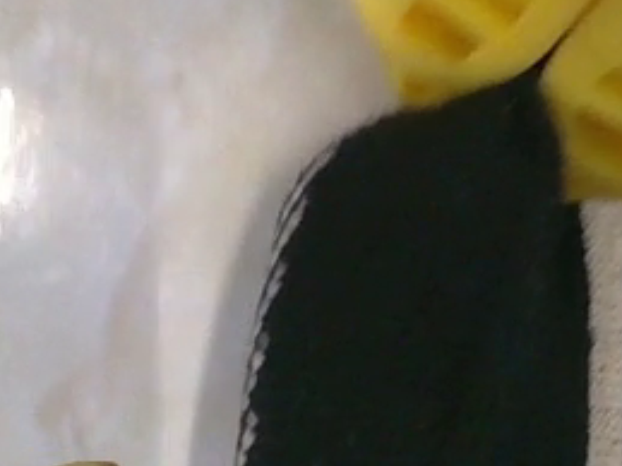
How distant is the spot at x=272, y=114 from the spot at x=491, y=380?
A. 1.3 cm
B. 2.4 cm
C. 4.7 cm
C.
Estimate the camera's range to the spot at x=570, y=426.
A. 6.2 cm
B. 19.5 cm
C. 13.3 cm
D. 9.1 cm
C.
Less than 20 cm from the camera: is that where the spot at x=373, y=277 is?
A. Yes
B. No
A.
